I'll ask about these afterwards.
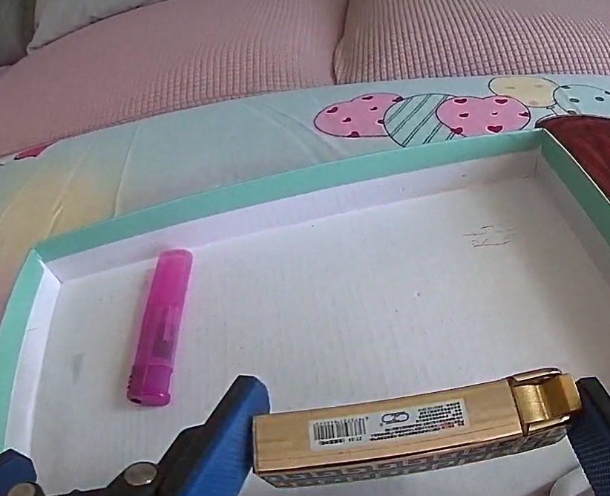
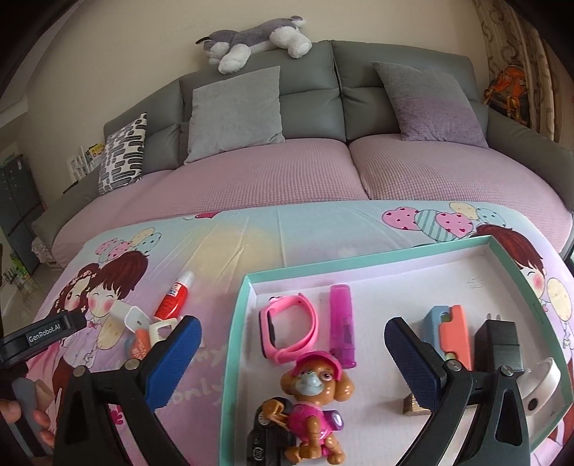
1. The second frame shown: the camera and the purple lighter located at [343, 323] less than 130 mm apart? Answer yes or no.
No
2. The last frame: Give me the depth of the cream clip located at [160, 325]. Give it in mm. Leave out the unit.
183
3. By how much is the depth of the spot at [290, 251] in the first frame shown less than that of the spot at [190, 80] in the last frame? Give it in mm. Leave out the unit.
562
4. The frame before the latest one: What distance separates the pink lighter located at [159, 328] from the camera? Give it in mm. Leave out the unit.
194
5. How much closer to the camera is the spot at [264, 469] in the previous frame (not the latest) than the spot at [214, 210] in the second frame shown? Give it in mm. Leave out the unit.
319
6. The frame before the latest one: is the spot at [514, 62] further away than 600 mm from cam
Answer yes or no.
No
